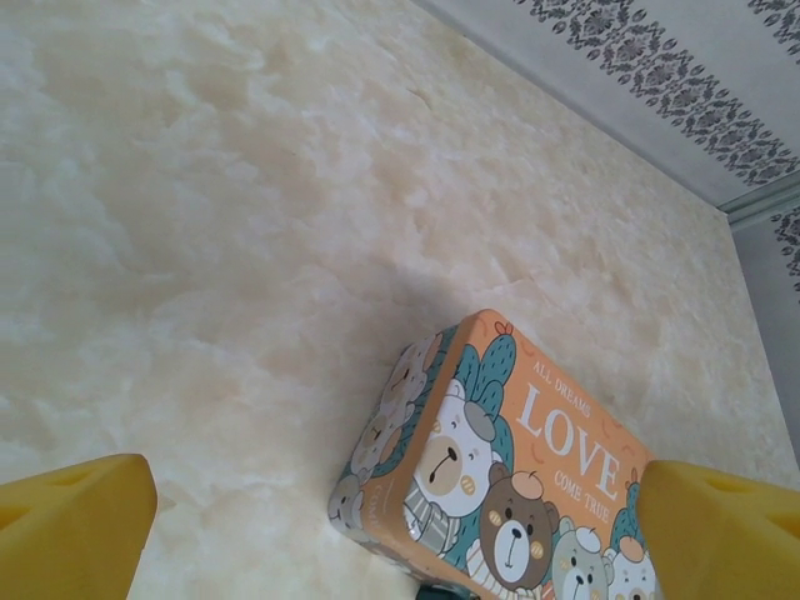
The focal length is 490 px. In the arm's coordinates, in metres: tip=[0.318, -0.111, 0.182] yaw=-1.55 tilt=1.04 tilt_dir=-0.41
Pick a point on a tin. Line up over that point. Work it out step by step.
Tin: at (525, 475)
Where the gripper would land: (175, 509)
Error right in the picture: about 0.147 m
Error up in the picture: about 0.019 m
Picture right, in the arm's axes = (cos(yaw), sin(yaw)) = (cos(-1.55), sin(-1.55)) = (0.021, -1.000)
Picture up, in the arm's axes = (-sin(yaw), cos(yaw)) = (1.000, 0.021)
Move = error right * picture right + error up * picture up = 0.147 * (0.021, -1.000) + 0.019 * (1.000, 0.021) = (0.022, -0.147) m
Target = tip + move = (0.318, -0.111) + (0.022, -0.147) = (0.340, -0.258) m
Length of the move = sqrt(0.022^2 + (-0.147)^2) = 0.149 m
Lined up already (within 0.02 m)? 0.149 >= 0.02, so no
